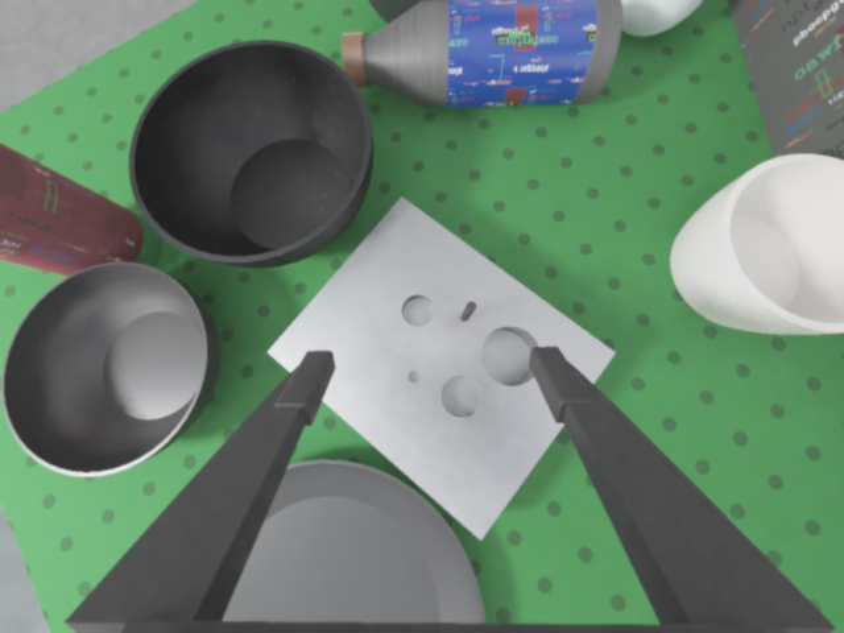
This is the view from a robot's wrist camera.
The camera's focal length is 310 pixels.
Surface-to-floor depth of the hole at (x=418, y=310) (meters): 0.01
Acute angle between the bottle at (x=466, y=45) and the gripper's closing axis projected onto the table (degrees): 1
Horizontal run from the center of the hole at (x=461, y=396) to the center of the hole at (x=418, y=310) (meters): 0.06
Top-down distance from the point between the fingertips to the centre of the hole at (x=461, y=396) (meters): 0.03
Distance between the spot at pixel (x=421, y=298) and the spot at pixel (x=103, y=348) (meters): 0.22
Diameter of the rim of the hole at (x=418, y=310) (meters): 0.02
